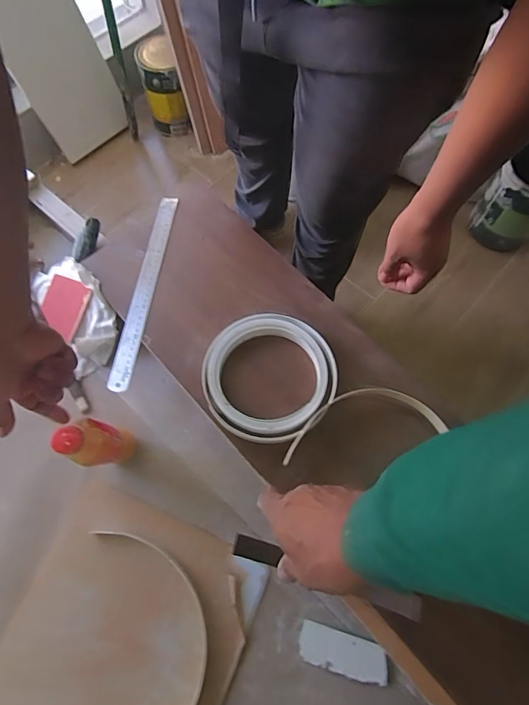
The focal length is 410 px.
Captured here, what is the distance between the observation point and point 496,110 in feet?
1.231

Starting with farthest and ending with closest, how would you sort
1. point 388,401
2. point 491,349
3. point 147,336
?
point 491,349
point 147,336
point 388,401

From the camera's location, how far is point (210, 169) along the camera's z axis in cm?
128.6

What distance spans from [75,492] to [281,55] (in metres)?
0.605

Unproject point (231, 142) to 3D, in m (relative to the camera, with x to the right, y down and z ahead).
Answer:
(-0.045, -0.287, 0.566)

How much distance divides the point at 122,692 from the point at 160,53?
1.444 m

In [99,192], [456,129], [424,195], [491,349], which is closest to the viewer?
[456,129]

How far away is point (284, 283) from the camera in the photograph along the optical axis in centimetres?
61.7

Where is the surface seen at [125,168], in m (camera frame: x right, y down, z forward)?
(-0.446, -0.591, 1.328)

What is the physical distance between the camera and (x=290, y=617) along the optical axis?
51.4 cm

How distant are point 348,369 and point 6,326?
404 mm

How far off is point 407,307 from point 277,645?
2.649 feet

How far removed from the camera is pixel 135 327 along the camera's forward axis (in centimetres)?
60.2

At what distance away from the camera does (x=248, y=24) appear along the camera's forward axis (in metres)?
0.464

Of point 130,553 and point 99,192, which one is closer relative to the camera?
point 130,553

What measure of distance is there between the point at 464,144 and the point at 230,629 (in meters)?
0.601

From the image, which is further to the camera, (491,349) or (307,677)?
(491,349)

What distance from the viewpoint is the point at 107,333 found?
2.054ft

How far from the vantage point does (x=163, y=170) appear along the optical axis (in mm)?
1390

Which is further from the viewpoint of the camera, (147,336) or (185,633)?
(147,336)

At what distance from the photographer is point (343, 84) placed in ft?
1.448

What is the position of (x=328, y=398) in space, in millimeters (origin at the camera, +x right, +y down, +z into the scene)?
(83, 60, 539)

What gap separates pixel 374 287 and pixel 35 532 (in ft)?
2.990
